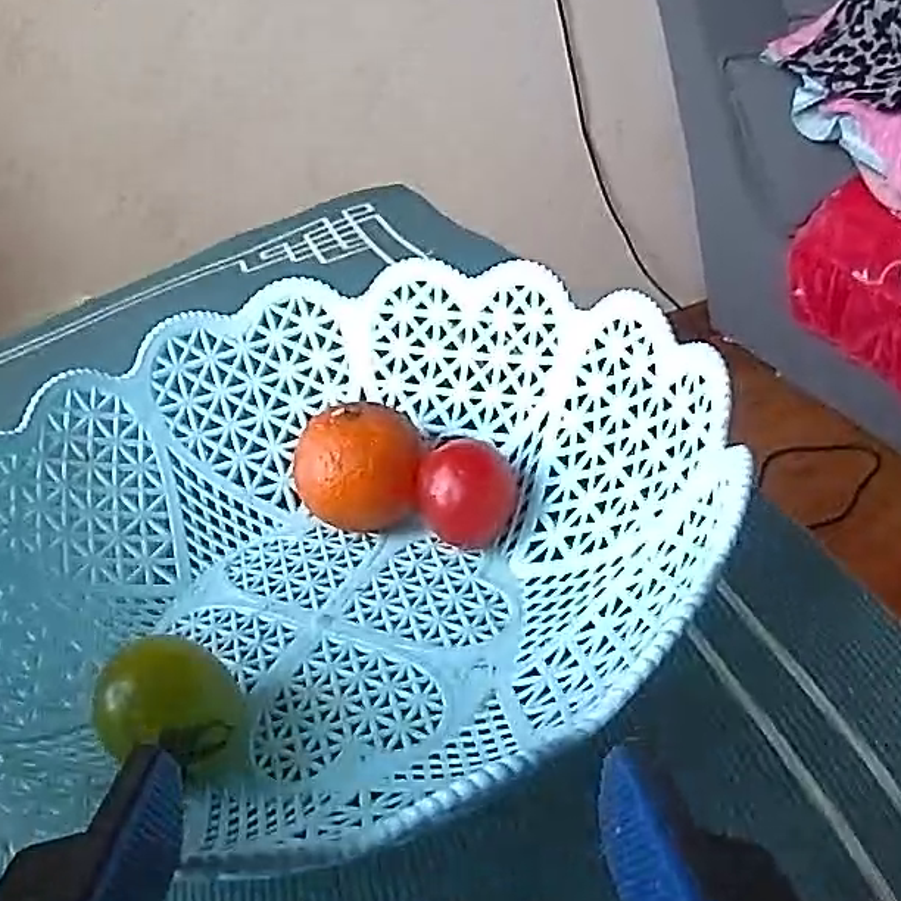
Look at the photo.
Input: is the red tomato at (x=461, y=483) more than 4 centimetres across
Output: no
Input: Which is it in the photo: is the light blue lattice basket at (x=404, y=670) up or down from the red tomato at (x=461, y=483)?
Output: down
